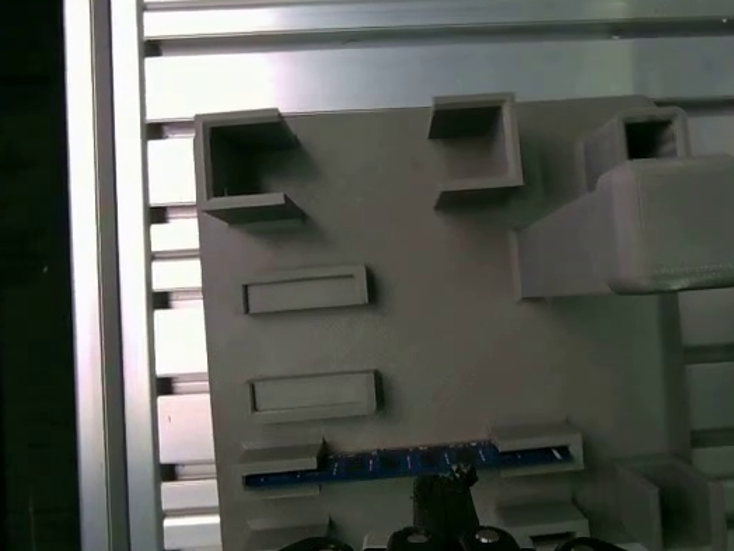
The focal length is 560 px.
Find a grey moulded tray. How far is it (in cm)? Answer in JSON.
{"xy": [404, 307], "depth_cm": 25.3}
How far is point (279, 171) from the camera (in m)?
0.254
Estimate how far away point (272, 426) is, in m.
0.249
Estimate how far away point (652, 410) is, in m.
0.256
